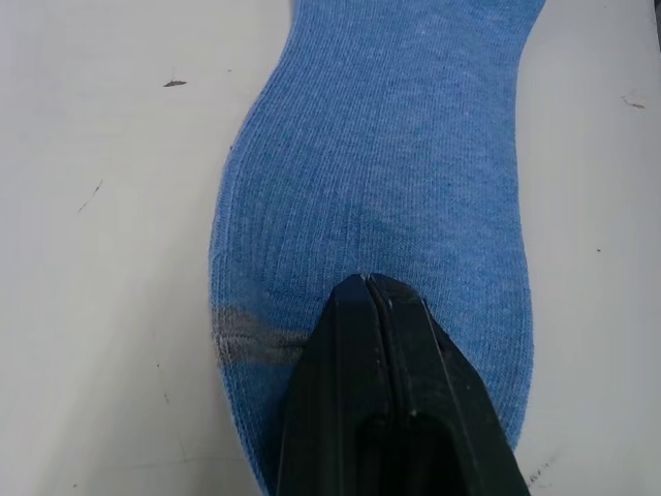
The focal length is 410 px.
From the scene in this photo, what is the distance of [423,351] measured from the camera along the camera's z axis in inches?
2.53

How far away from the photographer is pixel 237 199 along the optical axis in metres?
0.097

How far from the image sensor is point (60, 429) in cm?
9.5

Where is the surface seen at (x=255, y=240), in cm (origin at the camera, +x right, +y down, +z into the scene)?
(-1.7, -0.2, 9.4)

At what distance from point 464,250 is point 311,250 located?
0.124 ft

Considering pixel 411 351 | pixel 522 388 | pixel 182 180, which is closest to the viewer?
pixel 411 351

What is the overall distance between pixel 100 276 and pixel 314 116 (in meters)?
0.073

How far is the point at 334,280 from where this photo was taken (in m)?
0.094

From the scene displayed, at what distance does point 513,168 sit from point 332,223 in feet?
0.179

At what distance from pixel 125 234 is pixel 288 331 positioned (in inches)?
2.44

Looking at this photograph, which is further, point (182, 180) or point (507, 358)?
point (182, 180)

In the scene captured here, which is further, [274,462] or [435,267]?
[435,267]

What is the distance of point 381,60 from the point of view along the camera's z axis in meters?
0.123

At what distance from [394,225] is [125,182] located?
83mm

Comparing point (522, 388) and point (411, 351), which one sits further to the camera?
point (522, 388)

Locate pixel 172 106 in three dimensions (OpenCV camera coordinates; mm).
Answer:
(-54, -48, 139)

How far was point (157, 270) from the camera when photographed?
0.112 metres

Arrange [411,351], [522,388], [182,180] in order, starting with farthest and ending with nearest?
[182,180] > [522,388] > [411,351]

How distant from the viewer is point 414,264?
0.322ft

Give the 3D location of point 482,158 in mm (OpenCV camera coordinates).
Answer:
(42, -25, 111)

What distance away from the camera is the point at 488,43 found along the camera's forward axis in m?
0.130

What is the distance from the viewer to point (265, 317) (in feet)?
0.280

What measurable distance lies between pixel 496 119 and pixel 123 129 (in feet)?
0.386
